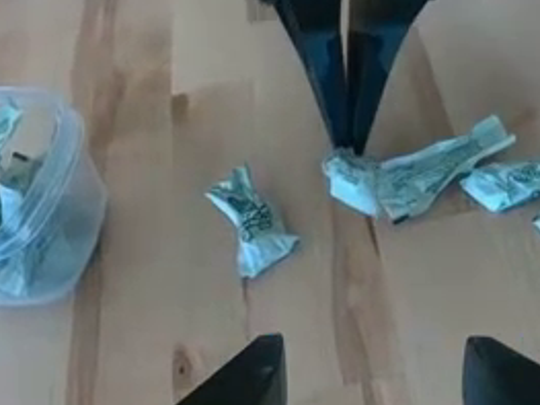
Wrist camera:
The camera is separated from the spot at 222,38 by 14.7 inches.
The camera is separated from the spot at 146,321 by 10.7 inches.
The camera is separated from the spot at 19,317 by 11.4 inches.
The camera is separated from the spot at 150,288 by 11.1 inches.
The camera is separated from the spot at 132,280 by 11.3 inches.
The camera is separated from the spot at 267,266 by 10.6 inches.
